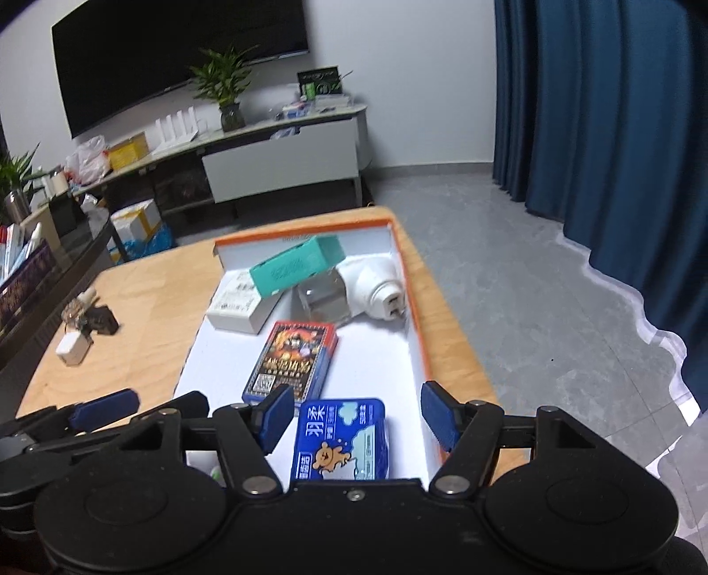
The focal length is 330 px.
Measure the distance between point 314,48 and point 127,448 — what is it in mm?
1667

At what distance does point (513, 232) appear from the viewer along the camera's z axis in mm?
1159

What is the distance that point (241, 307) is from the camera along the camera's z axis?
0.316m

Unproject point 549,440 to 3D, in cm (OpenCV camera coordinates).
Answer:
(4.8, 3.2, 6.7)

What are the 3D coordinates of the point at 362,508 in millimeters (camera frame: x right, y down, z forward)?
(1, 35, 51)

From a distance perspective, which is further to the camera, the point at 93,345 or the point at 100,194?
the point at 100,194

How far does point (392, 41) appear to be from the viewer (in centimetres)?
115.3

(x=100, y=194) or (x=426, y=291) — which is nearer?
(x=426, y=291)

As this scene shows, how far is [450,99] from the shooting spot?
1365 millimetres

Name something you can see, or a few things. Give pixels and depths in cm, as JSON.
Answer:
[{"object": "white box", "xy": [237, 305], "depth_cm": 31.8}, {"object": "black adapter", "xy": [103, 322], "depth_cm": 33.6}, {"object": "white adapter", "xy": [376, 288], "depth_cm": 28.4}, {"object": "blue tin", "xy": [341, 442], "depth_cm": 19.3}, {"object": "card box", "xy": [292, 363], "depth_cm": 26.4}, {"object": "orange-rimmed white tray", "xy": [376, 355], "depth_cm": 28.7}]

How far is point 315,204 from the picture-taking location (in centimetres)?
148.0

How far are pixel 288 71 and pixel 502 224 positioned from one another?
1198 millimetres

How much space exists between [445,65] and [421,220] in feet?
2.772

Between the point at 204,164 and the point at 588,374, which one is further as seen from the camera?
the point at 204,164

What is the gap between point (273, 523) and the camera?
4.6 cm

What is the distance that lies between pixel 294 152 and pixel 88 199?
3.309ft

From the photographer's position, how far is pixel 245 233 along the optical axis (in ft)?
1.654

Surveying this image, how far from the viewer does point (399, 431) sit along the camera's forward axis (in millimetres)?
229
